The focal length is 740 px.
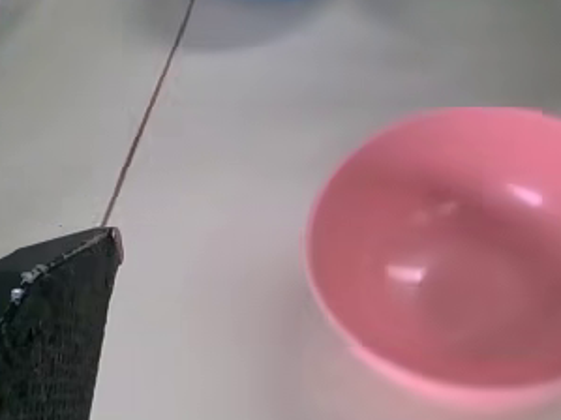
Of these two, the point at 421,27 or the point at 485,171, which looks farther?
the point at 421,27

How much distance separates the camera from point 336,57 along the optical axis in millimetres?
401

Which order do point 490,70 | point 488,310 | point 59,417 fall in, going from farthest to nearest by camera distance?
point 490,70, point 488,310, point 59,417

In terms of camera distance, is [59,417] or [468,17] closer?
[59,417]

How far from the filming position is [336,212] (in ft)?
0.940

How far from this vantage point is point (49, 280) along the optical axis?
7.7 cm

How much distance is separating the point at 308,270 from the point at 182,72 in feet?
0.632

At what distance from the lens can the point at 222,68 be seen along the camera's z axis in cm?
41.0

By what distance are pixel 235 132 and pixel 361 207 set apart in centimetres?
10.5

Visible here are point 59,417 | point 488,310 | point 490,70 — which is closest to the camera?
point 59,417

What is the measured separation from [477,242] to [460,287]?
21 mm

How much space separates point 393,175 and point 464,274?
4.9 centimetres

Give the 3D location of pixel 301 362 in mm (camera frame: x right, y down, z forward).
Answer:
(8, 58, 283)

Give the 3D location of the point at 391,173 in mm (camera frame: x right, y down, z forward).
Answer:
(45, -15, 300)

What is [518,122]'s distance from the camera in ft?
0.943

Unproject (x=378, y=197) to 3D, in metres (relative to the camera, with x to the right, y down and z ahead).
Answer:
(0.039, -0.005, 0.299)

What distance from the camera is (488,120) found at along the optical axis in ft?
0.959

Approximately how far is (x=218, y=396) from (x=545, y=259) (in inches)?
5.38

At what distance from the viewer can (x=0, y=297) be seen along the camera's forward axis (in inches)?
2.86

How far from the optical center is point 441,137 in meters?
0.299

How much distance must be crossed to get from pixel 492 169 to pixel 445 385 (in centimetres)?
11.0

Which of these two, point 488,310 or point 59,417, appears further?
point 488,310

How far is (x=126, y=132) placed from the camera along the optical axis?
0.389m
